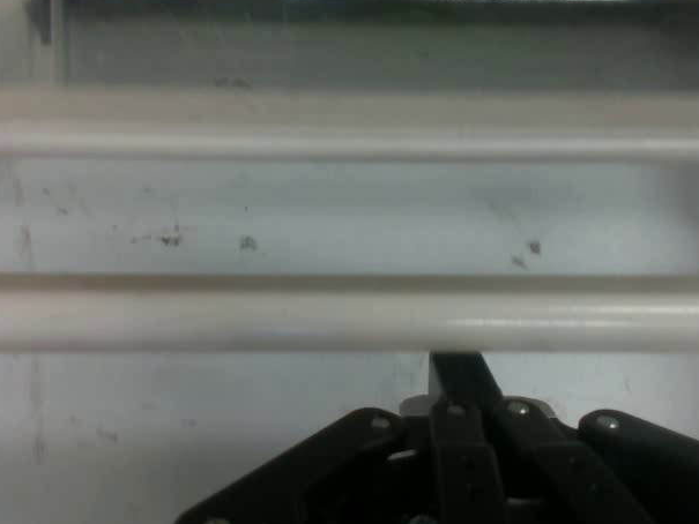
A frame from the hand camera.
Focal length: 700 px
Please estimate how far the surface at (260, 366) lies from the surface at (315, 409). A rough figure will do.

31 millimeters

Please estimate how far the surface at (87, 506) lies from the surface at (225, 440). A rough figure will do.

61 millimeters

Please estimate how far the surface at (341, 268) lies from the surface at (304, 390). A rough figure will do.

58 millimeters

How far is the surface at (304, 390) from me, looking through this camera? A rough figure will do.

304 millimeters

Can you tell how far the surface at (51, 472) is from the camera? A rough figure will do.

294 millimeters

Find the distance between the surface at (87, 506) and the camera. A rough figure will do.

291 millimeters

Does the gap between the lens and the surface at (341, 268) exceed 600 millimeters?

No

